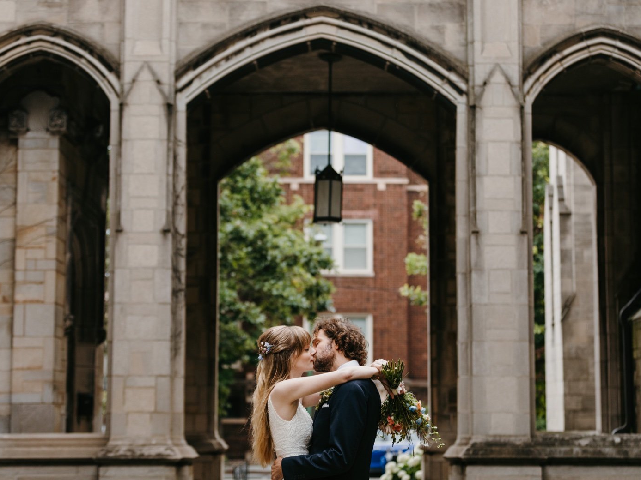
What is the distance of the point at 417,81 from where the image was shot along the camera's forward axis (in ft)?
41.6

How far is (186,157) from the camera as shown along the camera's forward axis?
693 inches

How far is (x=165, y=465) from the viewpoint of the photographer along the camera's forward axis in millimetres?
11577

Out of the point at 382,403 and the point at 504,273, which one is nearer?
the point at 382,403

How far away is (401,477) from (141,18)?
322 inches

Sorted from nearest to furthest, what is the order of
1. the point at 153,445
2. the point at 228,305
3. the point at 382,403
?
the point at 382,403, the point at 153,445, the point at 228,305

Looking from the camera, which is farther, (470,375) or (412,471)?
(412,471)

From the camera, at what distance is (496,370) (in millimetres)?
11939

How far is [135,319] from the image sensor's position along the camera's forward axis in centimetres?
1200

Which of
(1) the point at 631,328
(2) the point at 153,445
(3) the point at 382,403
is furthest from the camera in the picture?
(1) the point at 631,328

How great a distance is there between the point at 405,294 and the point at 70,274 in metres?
15.6

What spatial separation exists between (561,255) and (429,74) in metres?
8.77

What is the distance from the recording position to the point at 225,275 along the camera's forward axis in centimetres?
2778

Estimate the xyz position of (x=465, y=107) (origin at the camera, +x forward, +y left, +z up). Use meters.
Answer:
(12.47, -1.54, 1.40)

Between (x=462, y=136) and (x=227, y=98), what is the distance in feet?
20.5

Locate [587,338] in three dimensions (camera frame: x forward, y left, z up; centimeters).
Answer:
(1988, -450, -166)

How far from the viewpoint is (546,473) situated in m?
11.8

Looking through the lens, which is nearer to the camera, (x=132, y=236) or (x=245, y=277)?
(x=132, y=236)

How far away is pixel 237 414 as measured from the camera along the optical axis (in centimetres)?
3793

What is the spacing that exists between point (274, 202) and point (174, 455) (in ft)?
55.5

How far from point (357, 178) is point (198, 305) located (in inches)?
913

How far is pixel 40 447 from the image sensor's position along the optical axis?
11966mm

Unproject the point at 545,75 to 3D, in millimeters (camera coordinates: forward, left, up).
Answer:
(12580, -2403, 1764)
